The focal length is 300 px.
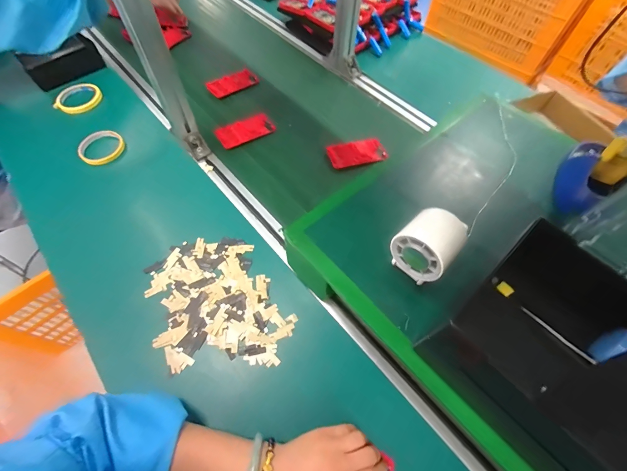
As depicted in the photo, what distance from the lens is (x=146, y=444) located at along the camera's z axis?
0.32 metres

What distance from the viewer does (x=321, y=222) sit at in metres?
0.42

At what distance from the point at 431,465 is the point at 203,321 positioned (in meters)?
0.56

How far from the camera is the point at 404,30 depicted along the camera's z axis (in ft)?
2.80

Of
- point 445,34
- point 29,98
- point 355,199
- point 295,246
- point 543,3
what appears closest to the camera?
point 295,246

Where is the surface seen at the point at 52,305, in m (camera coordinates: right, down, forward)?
(-0.794, 0.213, 0.920)

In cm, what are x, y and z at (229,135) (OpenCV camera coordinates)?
(-17.8, -21.2, 64.0)

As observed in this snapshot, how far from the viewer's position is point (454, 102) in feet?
2.49

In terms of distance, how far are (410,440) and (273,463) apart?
0.48 m

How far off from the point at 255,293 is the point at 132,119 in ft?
1.82

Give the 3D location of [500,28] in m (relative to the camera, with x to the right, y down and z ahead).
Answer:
(0.848, -0.939, 1.372)

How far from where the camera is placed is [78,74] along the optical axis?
29.28 inches

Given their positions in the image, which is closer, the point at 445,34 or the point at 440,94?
the point at 440,94

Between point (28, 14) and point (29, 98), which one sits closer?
point (28, 14)

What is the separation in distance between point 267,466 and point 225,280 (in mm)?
258

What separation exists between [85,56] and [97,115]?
0.576 feet

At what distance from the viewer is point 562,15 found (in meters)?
1.19

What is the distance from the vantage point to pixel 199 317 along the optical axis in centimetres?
45.5

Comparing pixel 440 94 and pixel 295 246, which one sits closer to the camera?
pixel 295 246

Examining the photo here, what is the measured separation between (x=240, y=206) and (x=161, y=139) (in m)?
0.34

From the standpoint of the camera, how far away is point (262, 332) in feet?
1.47

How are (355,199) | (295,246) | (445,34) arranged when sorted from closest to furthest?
1. (295,246)
2. (355,199)
3. (445,34)

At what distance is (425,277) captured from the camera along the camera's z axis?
332 millimetres
